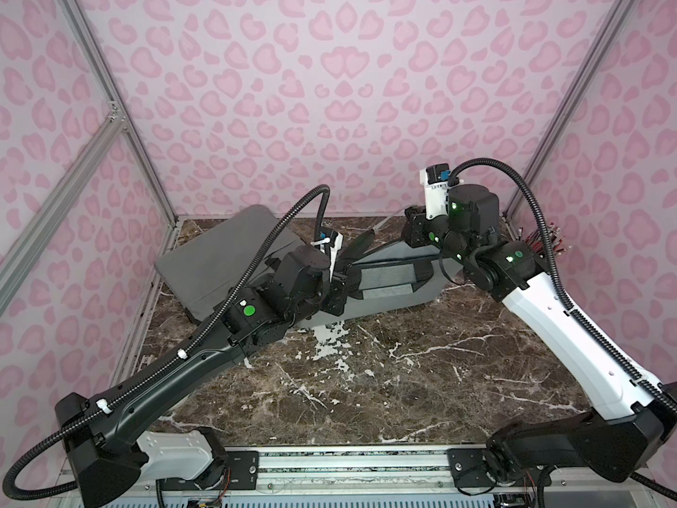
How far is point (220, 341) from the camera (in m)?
0.449
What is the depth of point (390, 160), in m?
1.110
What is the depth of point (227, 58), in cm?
88.4
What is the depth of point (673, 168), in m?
0.701
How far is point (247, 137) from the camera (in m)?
1.047
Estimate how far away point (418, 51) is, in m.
0.878
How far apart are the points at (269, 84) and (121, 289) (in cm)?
69.5
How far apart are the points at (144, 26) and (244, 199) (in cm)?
55.3
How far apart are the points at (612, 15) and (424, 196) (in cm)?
64.8
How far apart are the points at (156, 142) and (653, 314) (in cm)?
131.3
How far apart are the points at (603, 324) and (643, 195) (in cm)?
32.7
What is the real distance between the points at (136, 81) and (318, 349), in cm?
84.0
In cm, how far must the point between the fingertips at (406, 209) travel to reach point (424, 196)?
10.5
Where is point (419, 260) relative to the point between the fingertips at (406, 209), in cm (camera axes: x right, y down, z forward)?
2.9, 10.6, 0.8
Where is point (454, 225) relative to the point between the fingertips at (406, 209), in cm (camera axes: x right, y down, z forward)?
3.0, 4.5, -18.7
